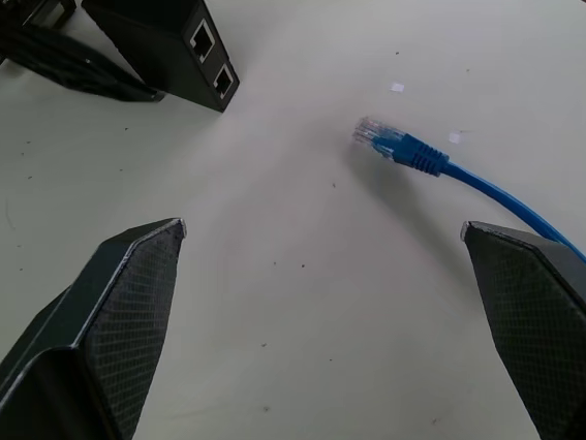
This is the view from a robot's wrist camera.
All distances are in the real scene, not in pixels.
How far is the point at (244, 101) from the point at (431, 296)? Answer: 11.6cm
Which one is more in the foreground, the point at (431, 296) or the point at (244, 101)? Answer: The point at (431, 296)
distance from camera to the point at (89, 77)? Answer: 18.1cm
Could you check which is nearer to the camera, the point at (521, 360) or the point at (362, 231)? Answer: The point at (521, 360)
Give the depth of the point at (412, 294) relative to the camera. Answer: 14.8cm
Work out how far the point at (521, 360) is from the point at (412, 294). Answer: 7.1cm
How far from the camera would you say the point at (137, 108) is? Answer: 19.0cm
